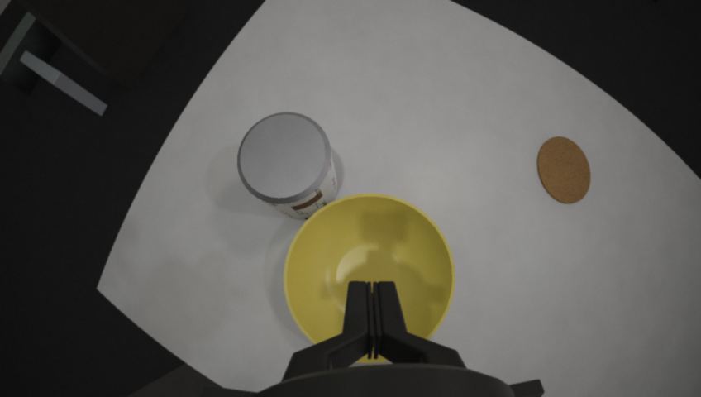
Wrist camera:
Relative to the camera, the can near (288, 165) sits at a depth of twenty-four centimetres.
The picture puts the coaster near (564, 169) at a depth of thirty-five centimetres.
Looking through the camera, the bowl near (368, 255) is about thirty-three centimetres away.
